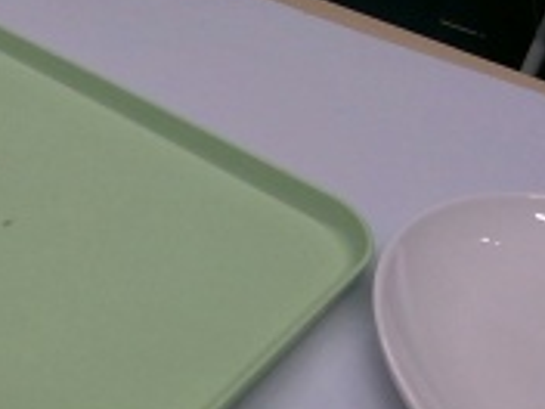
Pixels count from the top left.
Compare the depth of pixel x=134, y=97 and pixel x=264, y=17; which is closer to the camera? Pixel x=134, y=97
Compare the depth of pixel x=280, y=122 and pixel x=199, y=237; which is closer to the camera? Pixel x=199, y=237
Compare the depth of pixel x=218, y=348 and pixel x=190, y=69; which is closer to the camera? Pixel x=218, y=348
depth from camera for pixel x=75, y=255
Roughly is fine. 257 mm
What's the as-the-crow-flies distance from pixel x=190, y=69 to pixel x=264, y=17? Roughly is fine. 122 mm
